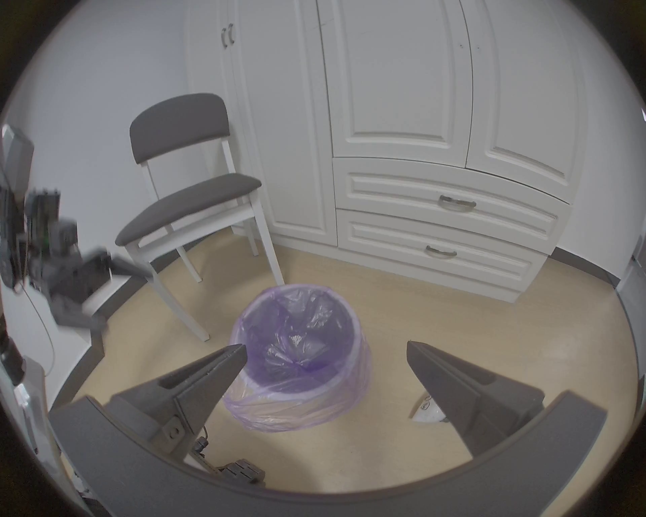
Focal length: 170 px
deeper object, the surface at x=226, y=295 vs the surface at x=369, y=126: the surface at x=226, y=295
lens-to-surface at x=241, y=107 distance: 52.6 cm
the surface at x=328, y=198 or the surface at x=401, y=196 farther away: the surface at x=328, y=198
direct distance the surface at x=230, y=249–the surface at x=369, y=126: 95.3 cm
